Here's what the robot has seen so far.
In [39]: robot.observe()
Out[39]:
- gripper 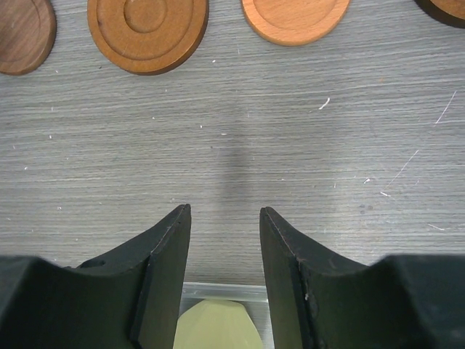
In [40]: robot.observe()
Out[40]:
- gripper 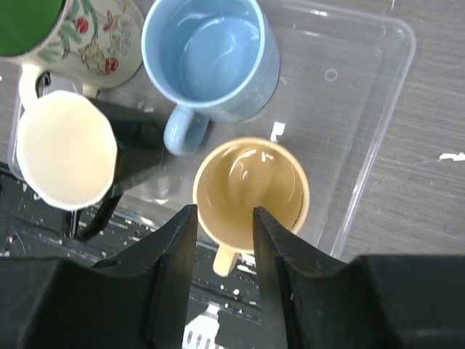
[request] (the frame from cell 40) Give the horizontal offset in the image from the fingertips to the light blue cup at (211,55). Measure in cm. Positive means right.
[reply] -1.4
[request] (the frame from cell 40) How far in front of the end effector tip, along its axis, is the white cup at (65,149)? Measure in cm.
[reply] 7.8
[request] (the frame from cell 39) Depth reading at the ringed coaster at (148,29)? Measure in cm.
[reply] 25.0
